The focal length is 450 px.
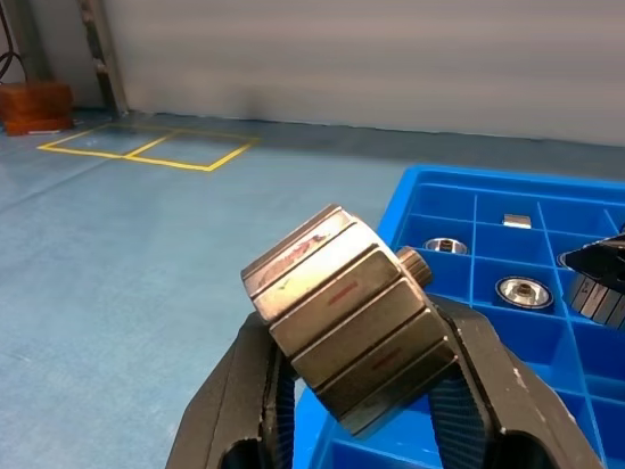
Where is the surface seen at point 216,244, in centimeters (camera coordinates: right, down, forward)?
(-8.9, 1.0, 41.5)

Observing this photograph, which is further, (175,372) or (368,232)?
(175,372)

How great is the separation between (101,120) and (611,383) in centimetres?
88.2

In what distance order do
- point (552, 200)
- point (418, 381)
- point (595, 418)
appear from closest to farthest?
point (418, 381) < point (595, 418) < point (552, 200)

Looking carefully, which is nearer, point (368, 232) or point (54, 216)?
point (368, 232)

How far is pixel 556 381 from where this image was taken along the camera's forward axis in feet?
0.773

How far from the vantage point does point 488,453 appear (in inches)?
2.36

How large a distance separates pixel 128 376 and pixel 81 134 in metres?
0.627

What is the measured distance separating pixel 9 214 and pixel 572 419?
21.73 inches

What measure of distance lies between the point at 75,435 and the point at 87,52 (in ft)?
2.756

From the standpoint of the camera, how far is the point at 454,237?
13.89 inches

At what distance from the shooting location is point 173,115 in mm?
869

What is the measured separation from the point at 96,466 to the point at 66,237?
27.9 cm

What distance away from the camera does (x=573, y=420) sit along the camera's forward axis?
0.061 metres

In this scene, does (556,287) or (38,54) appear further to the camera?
(38,54)

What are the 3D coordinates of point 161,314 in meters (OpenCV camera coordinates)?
(-0.110, 0.059, 0.321)

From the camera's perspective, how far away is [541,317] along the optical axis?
0.796 ft

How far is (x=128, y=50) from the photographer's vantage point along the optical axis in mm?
856

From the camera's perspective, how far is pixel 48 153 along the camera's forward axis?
26.60 inches

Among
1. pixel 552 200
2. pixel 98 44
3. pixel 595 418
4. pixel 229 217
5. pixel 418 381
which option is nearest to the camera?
pixel 418 381

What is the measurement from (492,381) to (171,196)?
49.7cm

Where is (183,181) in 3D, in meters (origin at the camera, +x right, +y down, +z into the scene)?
(-0.162, -0.065, 0.561)

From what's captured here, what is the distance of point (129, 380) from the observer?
264 millimetres
